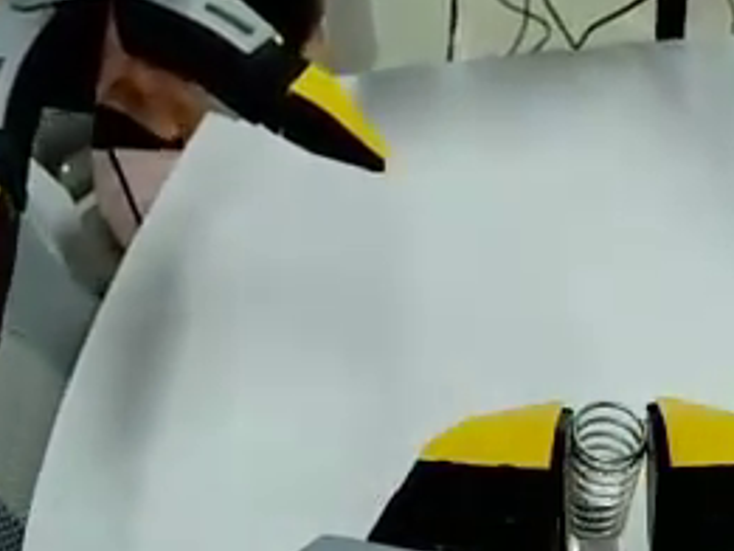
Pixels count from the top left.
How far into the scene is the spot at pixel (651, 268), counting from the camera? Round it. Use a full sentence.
The z-distance from the camera to the spot at pixel (651, 268) is 26cm.
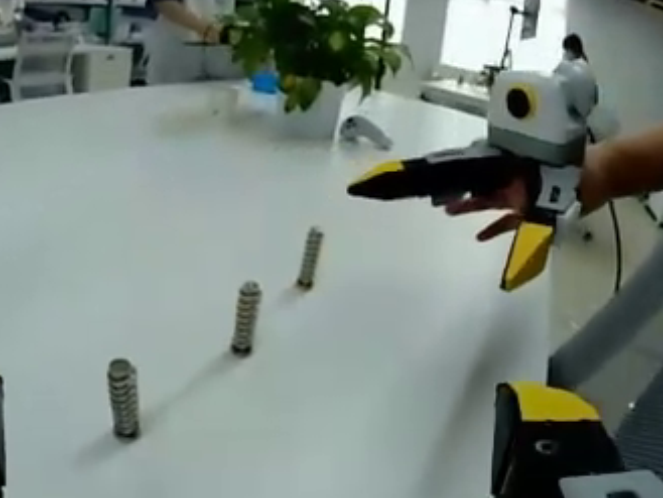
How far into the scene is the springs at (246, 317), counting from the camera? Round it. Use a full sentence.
The z-distance from the camera to the springs at (246, 317) is 28cm.
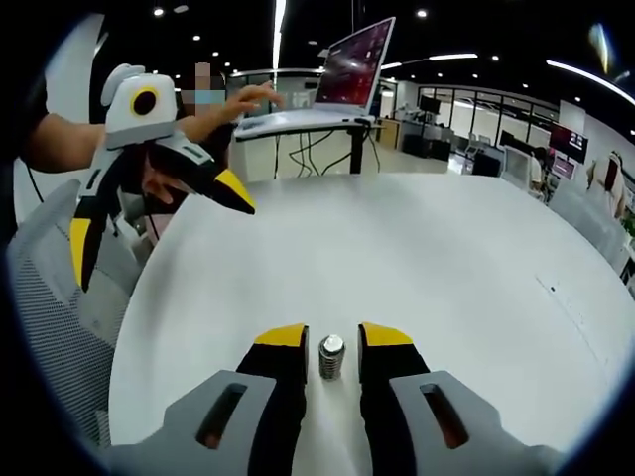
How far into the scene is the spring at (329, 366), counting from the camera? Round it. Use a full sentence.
The z-distance from the camera to the spring at (329, 366) is 12cm.
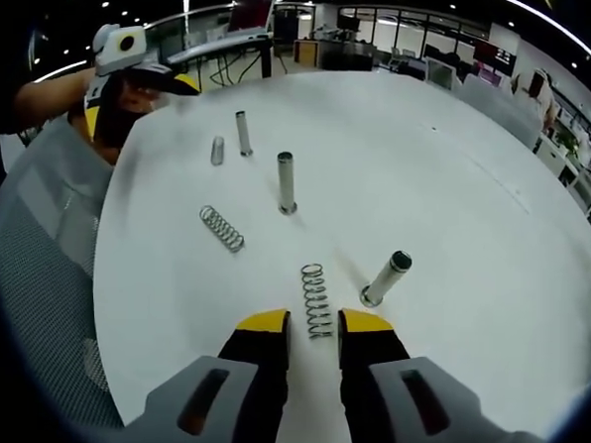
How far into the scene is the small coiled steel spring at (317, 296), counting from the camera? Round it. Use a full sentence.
The z-distance from the camera to the small coiled steel spring at (317, 296) is 14cm.
